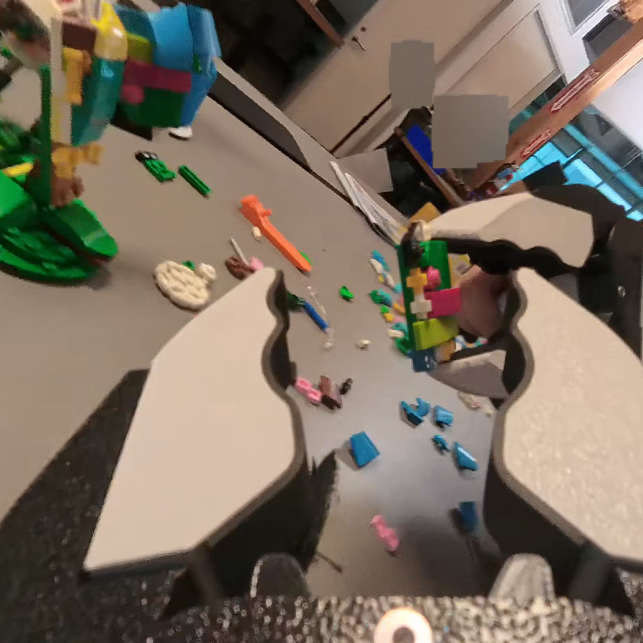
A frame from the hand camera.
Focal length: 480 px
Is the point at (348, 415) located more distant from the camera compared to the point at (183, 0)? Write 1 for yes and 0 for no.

0

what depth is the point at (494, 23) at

4252mm.

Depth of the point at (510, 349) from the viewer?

I'd estimate 98mm.

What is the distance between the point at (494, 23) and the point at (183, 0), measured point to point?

Just about 3830mm.

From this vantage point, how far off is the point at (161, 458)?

Approximately 78mm.

